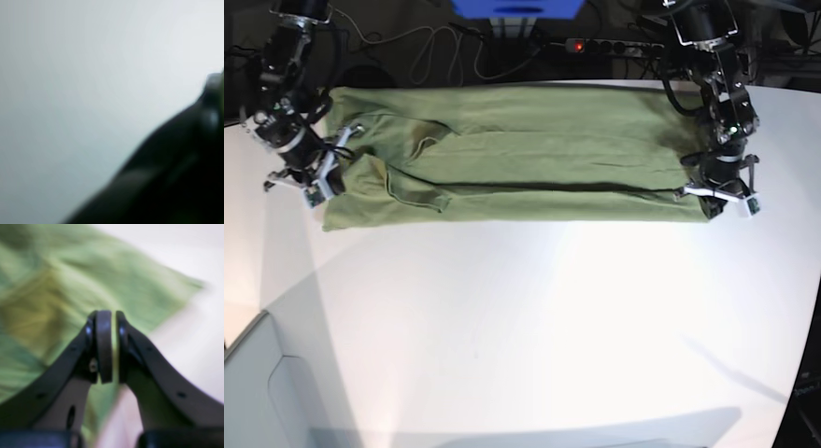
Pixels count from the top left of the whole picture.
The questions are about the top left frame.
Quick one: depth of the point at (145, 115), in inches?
Its depth is about 6.2 in.
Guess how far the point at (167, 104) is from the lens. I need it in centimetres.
It's about 15.7 cm away.
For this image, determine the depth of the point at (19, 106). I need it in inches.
6.6 in.
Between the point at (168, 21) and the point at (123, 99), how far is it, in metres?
Looks like 0.039 m.
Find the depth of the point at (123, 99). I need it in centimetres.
It's roughly 16.1 cm from the lens.
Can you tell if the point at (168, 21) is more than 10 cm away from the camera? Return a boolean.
True
